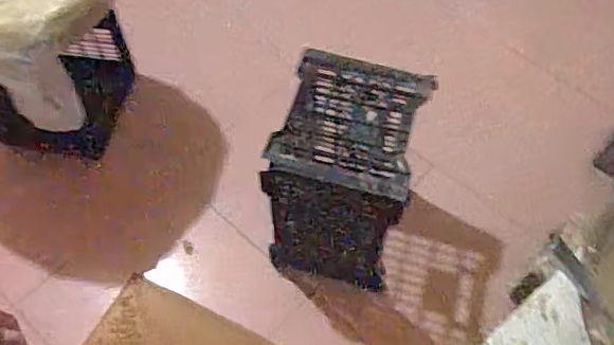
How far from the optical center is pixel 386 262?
4.545 feet

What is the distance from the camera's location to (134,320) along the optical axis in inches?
50.49

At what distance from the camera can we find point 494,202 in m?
1.377

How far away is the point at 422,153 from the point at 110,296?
0.762 m

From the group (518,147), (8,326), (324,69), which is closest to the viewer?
(8,326)

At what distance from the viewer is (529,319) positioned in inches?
31.00

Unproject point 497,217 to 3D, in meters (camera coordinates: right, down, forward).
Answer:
(0.437, 0.103, 1.378)

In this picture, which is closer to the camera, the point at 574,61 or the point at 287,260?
the point at 574,61

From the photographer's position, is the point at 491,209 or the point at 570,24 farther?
the point at 491,209

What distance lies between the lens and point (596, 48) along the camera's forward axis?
1.175 m

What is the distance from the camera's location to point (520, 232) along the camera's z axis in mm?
1351

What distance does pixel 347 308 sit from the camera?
1326mm

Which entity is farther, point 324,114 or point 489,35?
point 489,35

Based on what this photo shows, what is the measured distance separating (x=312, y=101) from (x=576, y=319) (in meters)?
0.558

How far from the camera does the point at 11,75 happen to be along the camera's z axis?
102.9 cm

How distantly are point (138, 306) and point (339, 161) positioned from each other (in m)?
0.552

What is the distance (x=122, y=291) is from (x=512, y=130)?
0.925 meters

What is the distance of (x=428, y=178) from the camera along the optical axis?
1419 mm

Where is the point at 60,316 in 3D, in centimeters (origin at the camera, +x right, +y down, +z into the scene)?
(-49.4, 29.0, 120.4)

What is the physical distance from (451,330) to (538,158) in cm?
41.6

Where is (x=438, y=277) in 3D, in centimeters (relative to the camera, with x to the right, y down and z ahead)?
(29.8, 23.8, 135.7)

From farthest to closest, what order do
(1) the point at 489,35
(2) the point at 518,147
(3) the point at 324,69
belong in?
(2) the point at 518,147 > (1) the point at 489,35 > (3) the point at 324,69

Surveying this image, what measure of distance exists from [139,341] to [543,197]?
93.2cm
